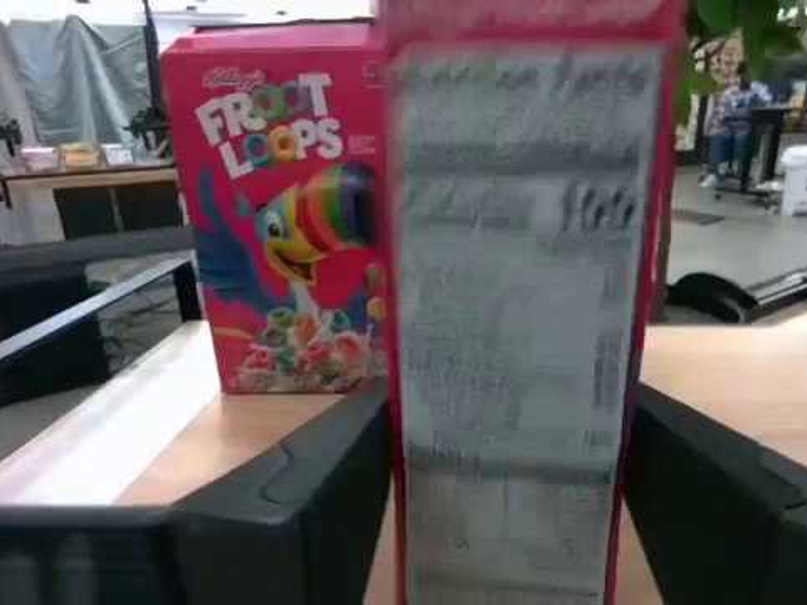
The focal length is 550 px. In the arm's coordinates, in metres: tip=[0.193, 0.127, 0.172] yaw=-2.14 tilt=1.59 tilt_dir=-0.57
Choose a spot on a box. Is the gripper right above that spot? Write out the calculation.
Box: pixel (508, 503)
Going straight down, the gripper lands at: (506, 577)
Error right in the picture ~ -0.002 m
Error up in the picture ~ -0.024 m (measured parallel to the ground, though from here the point appears above the landing spot)
Picture right, in the arm's axes = (cos(yaw), sin(yaw)) = (cos(-2.14), sin(-2.14)) = (-0.539, -0.842)
Picture up, in the arm's axes = (-sin(yaw), cos(yaw)) = (0.842, -0.539)
Move = error right * picture right + error up * picture up = -0.002 * (-0.539, -0.842) + (-0.024) * (0.842, -0.539) = (-0.019, 0.015) m
New position = tip + move = (0.193, 0.127) + (-0.019, 0.015) = (0.174, 0.142) m
Length of the move = sqrt((-0.019)**2 + 0.015**2) = 0.024 m
Lined up (within 0.02 m)? 0.024 >= 0.02, so no
